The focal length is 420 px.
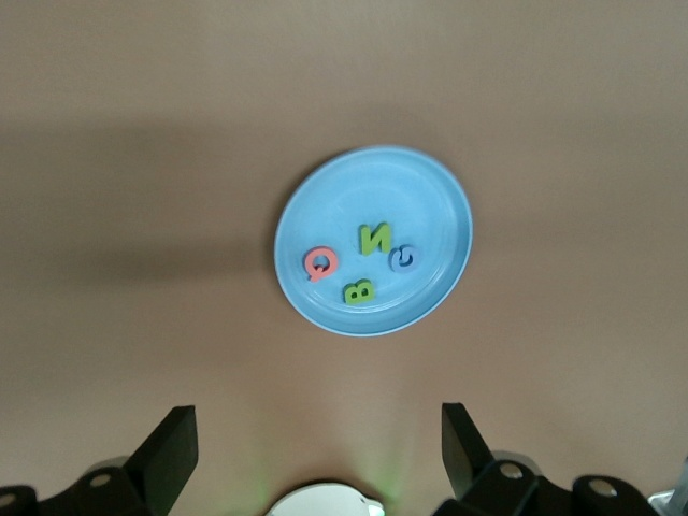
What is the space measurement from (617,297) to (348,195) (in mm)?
390

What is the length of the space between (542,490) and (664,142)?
0.50 metres

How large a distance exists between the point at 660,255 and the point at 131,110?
60.9 centimetres

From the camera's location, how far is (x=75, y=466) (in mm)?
462

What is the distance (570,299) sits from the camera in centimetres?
51.6

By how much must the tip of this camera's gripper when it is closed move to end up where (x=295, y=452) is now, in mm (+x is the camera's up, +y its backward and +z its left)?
(-184, -361, 54)

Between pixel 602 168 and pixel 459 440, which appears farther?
pixel 602 168

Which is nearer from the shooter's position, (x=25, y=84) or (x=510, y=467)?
(x=510, y=467)

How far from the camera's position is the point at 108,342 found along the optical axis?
0.41 meters

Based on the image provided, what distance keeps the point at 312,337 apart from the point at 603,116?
0.38m

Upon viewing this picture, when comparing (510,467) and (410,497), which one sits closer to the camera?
(510,467)

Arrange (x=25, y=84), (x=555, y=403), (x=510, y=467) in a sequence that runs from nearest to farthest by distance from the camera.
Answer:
(x=510, y=467), (x=25, y=84), (x=555, y=403)

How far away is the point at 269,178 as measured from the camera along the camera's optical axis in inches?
14.86

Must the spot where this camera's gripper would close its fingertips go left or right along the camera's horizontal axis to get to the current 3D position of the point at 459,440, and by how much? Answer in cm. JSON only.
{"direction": "right", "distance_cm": 4.4}

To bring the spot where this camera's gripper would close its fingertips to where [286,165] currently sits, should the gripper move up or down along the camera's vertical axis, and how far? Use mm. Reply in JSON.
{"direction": "up", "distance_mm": 145}

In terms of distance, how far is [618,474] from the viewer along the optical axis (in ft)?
2.33

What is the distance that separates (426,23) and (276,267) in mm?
249

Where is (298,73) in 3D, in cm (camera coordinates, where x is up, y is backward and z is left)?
(15.6, -34.7, 4.0)

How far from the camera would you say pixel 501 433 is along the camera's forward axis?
0.60 m

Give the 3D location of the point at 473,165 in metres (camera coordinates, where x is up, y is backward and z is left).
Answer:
(0.095, -0.415, -0.127)

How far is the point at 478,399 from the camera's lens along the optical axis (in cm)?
55.7

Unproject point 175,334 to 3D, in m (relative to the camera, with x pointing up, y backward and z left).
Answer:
(-0.076, -0.421, 0.173)

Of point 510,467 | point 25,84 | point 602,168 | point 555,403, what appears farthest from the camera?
point 555,403

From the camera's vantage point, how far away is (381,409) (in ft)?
1.72

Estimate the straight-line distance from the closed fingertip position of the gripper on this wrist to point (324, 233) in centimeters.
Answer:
25.8

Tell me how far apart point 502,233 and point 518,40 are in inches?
7.48

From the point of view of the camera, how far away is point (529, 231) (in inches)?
18.19
